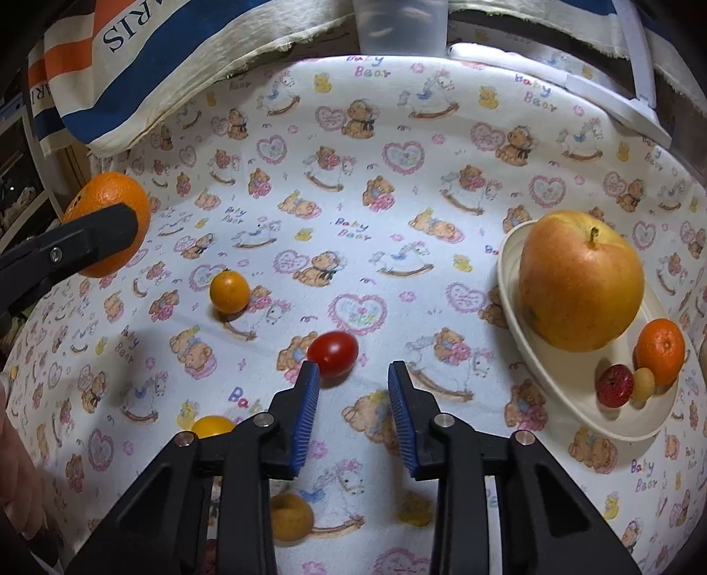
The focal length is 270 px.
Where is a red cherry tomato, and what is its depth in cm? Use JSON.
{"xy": [332, 352], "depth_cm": 13.2}
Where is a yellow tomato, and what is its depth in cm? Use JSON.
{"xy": [213, 426], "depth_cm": 10.3}
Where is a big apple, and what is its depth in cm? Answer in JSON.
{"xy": [581, 283], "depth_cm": 9.2}
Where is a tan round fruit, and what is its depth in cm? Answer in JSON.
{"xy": [290, 516], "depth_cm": 8.2}
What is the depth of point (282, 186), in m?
0.261
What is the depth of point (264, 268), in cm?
20.3
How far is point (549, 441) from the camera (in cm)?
10.5
